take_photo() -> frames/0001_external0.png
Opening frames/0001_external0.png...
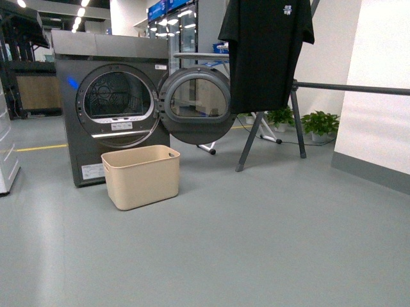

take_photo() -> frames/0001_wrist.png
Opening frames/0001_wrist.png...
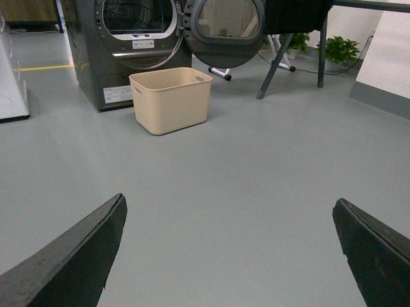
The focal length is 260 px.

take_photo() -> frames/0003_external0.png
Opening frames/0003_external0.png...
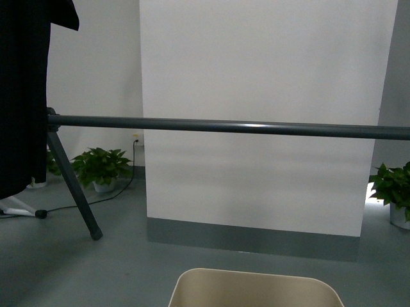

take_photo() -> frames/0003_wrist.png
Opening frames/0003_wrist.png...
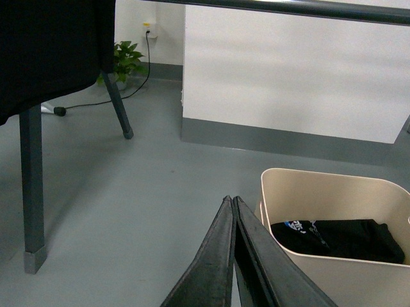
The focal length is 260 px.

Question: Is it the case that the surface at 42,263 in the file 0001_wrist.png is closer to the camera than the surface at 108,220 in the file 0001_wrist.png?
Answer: yes

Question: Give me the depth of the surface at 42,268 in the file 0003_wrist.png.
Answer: 63.6 cm

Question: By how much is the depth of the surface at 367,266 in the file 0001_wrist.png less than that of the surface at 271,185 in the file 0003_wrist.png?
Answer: 59.8 cm

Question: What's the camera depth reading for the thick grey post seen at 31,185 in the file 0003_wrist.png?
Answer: 55.8 cm

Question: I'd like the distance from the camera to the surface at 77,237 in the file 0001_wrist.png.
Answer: 7.3 cm

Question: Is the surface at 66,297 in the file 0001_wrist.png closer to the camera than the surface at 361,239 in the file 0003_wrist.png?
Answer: yes

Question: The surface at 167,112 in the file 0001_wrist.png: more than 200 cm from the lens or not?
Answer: no

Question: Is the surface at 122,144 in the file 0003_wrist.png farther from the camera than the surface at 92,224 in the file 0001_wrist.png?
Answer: yes

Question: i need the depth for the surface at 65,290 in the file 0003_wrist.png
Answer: 59.6 cm

